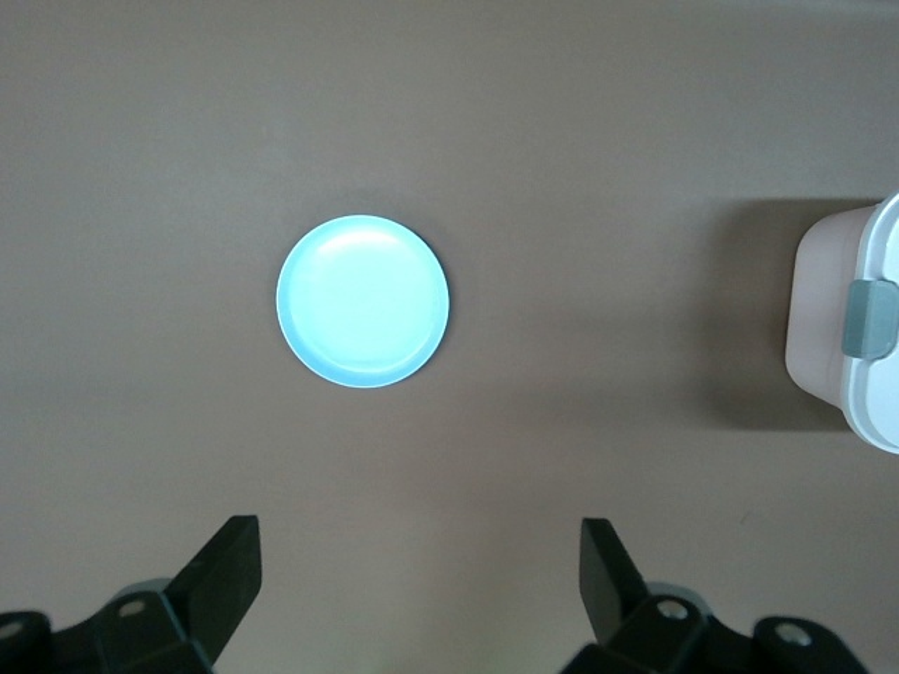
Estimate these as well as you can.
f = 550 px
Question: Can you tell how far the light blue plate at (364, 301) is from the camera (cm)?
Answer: Depth: 59.8cm.

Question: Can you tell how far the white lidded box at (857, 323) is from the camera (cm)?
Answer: Depth: 44.7cm.

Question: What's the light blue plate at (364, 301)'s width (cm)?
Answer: Best guess: 18.7cm.

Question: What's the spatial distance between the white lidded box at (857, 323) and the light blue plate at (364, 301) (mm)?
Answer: It's about 459mm.

